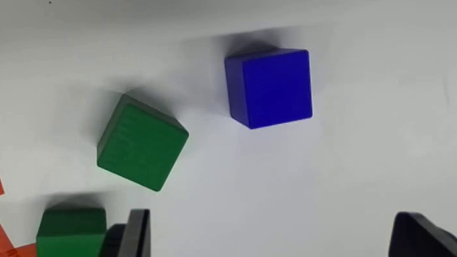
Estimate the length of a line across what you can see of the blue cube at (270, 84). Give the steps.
Actual span ~ 6.1 cm
Endpoints: (228, 89), (310, 80)
Span in the image = sqrt((310 - 228)**2 + (89 - 80)**2) = 82 px
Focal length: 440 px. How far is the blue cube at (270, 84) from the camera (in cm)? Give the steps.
Distance from the camera = focal length * actual span / span in the image = 440 * 6.1 / 82 = 32.7 cm
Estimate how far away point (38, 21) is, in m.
0.318
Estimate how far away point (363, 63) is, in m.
0.375
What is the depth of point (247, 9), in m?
0.344
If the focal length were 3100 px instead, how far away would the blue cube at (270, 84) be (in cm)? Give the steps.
Distance from the camera = focal length * actual span / span in the image = 3100 * 6.1 / 82 = 230.6 cm
